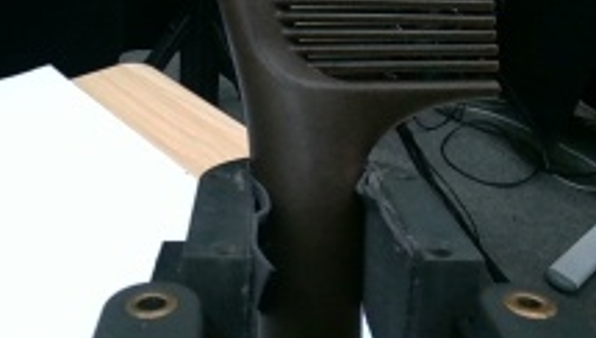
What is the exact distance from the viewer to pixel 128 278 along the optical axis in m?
0.346

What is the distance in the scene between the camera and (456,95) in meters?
0.100

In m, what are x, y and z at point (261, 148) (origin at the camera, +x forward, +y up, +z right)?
(0.096, 0.003, -0.006)

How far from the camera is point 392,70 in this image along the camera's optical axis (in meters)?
0.098

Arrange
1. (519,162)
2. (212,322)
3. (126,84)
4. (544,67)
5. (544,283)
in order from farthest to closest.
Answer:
(519,162), (544,67), (544,283), (126,84), (212,322)

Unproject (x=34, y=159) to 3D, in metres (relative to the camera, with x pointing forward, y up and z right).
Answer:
(0.425, 0.007, -0.191)

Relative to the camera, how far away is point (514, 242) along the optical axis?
1483mm

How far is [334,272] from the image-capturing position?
0.097 meters

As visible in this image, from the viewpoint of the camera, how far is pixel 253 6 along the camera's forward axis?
9.4cm

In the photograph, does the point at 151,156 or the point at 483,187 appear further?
the point at 483,187

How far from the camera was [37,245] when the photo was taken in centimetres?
35.8

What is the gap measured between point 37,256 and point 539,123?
153.1cm

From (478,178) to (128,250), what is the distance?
143.7 cm

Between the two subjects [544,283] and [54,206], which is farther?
[544,283]

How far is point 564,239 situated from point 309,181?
5.129 ft

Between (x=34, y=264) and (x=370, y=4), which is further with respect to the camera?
(x=34, y=264)

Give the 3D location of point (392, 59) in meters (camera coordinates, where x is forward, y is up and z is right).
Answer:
(0.098, 0.018, 0.015)

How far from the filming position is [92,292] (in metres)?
0.334

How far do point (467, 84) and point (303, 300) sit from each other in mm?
44

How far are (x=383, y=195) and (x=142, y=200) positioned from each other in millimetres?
334

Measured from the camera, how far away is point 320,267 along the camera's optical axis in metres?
0.096

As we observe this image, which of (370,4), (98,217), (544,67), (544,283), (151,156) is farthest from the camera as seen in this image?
(544,67)

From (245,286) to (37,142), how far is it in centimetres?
41.2
